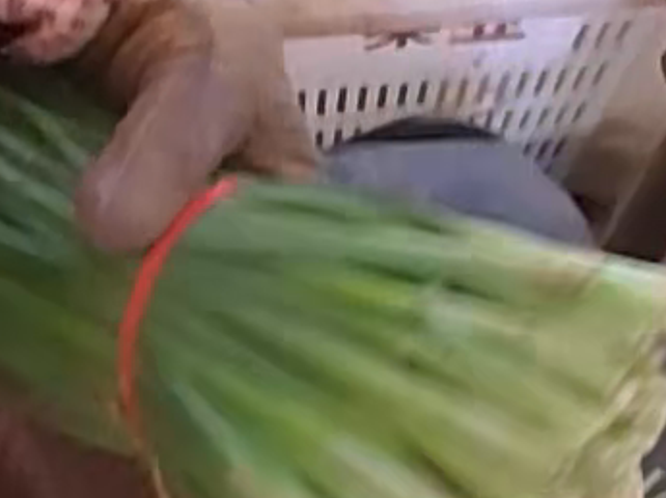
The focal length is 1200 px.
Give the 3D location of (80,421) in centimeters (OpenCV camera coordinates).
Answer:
(-6.8, 4.6, 32.0)

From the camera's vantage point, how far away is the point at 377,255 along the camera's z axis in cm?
26.7

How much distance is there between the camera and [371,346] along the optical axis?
0.847 ft

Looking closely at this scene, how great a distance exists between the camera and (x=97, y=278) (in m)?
0.297

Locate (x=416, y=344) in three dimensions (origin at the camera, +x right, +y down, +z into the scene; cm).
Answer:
(1.7, 2.0, 25.4)

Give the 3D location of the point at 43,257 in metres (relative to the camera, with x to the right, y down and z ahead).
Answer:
(-0.074, 0.002, 0.305)

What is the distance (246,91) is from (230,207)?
1.87 inches

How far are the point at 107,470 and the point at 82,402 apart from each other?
0.079m

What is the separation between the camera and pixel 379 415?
25.4 cm

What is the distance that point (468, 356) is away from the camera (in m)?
0.249

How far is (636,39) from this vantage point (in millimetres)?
631

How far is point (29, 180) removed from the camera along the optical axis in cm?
31.5

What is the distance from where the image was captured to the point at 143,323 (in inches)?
11.31

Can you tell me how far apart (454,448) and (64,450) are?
176 millimetres

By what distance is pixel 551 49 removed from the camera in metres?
0.626
